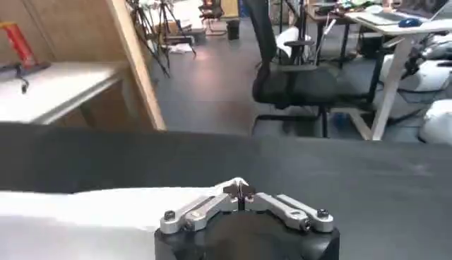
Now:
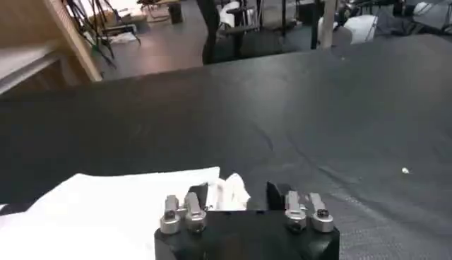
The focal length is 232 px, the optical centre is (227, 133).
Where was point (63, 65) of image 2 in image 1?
[124, 85]
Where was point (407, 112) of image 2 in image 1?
out of view
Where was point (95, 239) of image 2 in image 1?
out of view
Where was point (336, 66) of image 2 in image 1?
[412, 180]
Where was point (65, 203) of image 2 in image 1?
out of view
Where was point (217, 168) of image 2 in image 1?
out of view
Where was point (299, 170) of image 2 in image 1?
out of view
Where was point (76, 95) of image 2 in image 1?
[127, 145]
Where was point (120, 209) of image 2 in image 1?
out of view
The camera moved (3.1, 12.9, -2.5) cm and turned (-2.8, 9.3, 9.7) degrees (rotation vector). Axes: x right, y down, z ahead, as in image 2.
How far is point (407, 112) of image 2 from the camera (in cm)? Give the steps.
In image 1: out of view, so can't triangulate
Depth ≈ 28.4 cm
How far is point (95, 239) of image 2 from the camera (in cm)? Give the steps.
In image 1: out of view, so can't triangulate
Depth ≈ 21.0 cm
